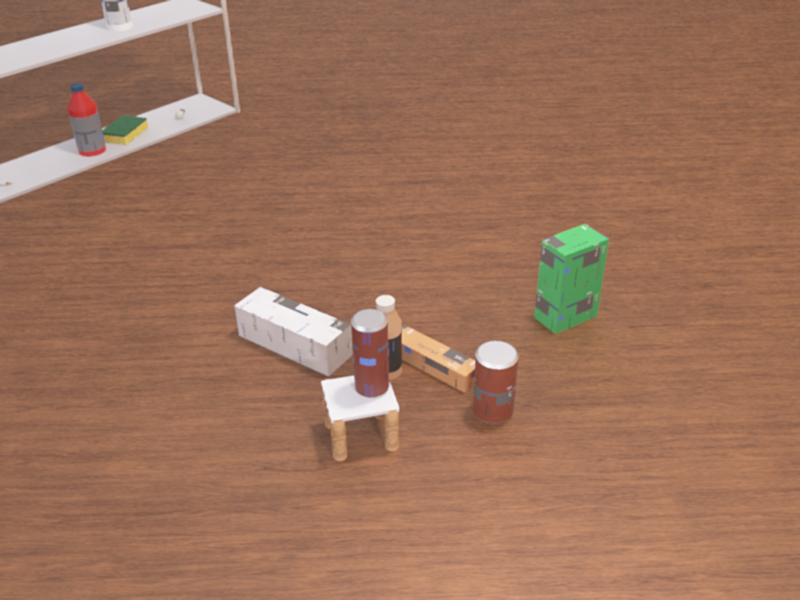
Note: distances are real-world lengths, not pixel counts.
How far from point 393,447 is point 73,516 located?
0.47m

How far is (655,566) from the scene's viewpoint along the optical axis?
3.722 ft

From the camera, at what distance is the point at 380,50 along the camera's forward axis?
9.054ft

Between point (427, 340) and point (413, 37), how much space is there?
66.23 inches

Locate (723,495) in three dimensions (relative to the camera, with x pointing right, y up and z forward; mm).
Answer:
(470, -284, 1232)

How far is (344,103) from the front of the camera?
2411mm

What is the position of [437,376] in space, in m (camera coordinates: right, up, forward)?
(0.064, -0.130, 1.445)

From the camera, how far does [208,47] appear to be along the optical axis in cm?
280.2

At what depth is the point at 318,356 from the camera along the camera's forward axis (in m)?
1.44

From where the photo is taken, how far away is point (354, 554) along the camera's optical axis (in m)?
1.16

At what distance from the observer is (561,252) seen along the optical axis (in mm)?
1450

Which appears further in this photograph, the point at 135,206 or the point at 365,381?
the point at 135,206

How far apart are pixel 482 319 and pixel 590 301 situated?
0.655ft

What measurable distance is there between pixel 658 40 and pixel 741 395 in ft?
5.76

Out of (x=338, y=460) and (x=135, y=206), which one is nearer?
(x=338, y=460)

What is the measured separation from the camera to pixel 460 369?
4.625ft

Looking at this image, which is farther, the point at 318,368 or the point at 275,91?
the point at 275,91
